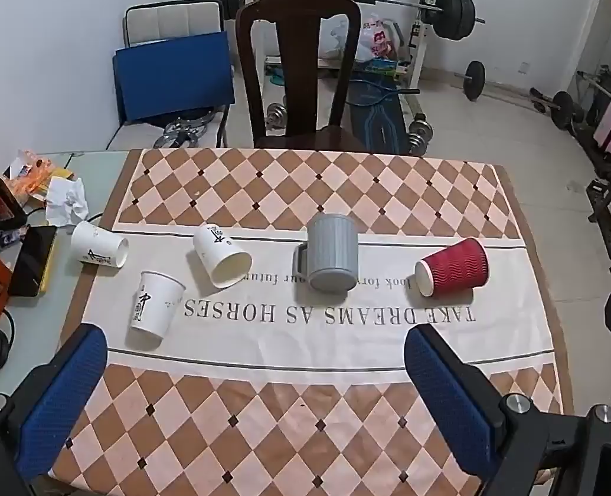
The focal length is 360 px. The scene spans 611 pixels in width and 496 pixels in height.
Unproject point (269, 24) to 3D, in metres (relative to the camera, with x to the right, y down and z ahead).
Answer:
(-0.198, -1.483, 2.075)

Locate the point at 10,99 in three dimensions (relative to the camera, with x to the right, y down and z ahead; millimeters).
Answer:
(-678, -340, 580)

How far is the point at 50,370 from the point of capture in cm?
7.4

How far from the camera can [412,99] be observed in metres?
2.170

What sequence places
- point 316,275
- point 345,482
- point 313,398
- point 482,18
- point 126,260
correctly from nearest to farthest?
point 345,482 < point 313,398 < point 316,275 < point 126,260 < point 482,18

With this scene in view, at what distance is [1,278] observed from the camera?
18.82 inches

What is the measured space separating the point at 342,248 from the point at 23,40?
879mm

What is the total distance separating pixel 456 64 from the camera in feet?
7.620

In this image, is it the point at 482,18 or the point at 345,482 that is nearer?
the point at 345,482

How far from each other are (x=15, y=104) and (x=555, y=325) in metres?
1.269

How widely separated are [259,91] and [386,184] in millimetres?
646

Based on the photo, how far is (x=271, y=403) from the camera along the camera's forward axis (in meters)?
0.477

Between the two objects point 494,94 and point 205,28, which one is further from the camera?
point 494,94

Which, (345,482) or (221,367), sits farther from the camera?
(221,367)

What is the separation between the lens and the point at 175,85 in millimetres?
1207

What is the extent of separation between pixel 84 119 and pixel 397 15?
80.42 inches

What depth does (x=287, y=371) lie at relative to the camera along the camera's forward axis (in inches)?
19.91

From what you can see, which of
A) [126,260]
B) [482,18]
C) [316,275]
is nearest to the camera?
[316,275]

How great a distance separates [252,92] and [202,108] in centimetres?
28.7

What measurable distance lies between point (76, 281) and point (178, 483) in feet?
1.263

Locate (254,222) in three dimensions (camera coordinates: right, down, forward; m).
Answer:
(-0.093, -0.046, 0.650)

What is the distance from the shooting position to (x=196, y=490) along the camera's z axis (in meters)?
0.393

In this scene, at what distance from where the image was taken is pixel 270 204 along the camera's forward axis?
0.675m
